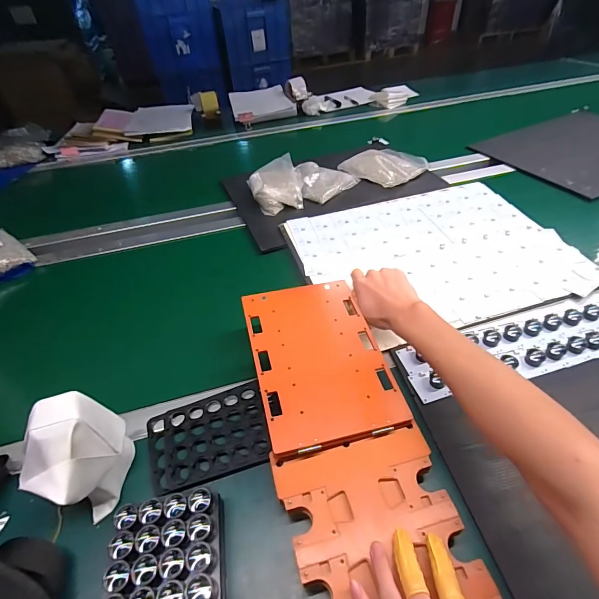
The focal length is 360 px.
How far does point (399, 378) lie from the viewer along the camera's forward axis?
493 millimetres

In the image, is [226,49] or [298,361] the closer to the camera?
[298,361]

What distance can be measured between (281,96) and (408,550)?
4.542 feet

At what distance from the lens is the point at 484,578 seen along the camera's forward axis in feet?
1.02

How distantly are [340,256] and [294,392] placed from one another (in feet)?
1.09

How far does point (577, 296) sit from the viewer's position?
0.58 meters

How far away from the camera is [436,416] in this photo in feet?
1.47

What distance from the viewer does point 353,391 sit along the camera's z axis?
428mm

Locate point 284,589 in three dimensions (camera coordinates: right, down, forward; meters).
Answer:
(-0.014, 0.274, 0.342)

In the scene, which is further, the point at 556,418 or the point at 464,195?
the point at 464,195

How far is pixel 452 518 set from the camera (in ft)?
1.13

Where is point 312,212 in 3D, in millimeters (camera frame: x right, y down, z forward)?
(28, -192, 800)

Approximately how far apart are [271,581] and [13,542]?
0.25 meters

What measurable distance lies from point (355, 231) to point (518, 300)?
314 millimetres

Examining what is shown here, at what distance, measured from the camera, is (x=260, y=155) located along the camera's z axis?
1279mm

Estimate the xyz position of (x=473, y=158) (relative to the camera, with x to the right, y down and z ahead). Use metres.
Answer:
(0.468, -0.381, 0.976)

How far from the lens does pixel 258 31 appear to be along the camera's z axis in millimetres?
2081

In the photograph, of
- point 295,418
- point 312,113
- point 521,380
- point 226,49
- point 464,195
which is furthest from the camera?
point 226,49

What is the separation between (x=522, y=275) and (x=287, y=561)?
0.56 m

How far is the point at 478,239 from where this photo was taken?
69.3 cm

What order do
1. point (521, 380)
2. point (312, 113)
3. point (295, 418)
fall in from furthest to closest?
point (312, 113) → point (295, 418) → point (521, 380)

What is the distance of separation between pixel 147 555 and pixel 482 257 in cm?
65.2

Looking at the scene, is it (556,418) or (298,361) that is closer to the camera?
(556,418)
